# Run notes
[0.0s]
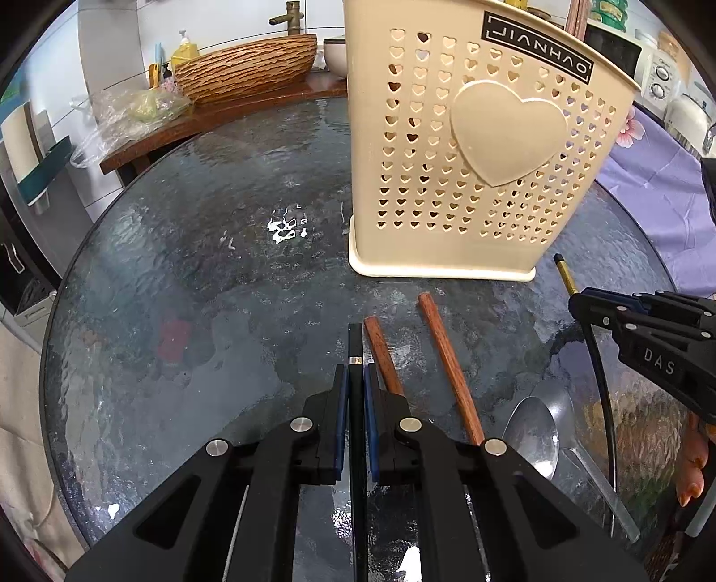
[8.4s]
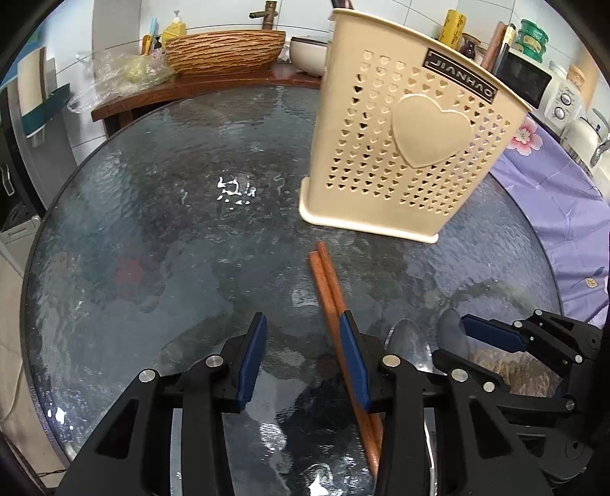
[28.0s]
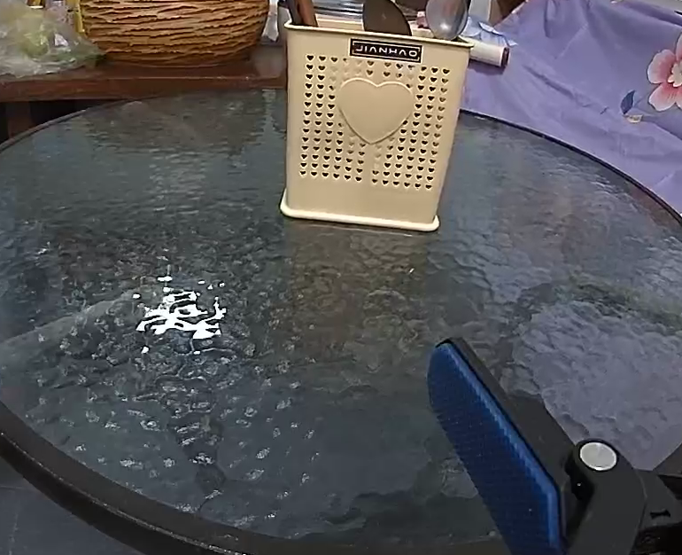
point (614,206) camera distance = 56 centimetres
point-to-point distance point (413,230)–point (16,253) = 31 centimetres
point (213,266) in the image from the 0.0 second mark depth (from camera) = 17 centimetres
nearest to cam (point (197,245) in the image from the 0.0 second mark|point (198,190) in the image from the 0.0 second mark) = point (197,245) in the image from the 0.0 second mark
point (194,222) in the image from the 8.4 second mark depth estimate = 17 centimetres
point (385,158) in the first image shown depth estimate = 10 centimetres
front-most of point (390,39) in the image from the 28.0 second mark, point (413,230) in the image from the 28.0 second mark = point (390,39) in the image from the 28.0 second mark
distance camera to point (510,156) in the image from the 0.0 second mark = 9 centimetres
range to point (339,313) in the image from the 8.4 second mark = 14 centimetres
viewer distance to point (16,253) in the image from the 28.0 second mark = 35 centimetres
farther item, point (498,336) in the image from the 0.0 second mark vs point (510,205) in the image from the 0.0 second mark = point (498,336) in the image from the 0.0 second mark
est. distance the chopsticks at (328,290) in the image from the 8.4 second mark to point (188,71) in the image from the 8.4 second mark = 71 centimetres
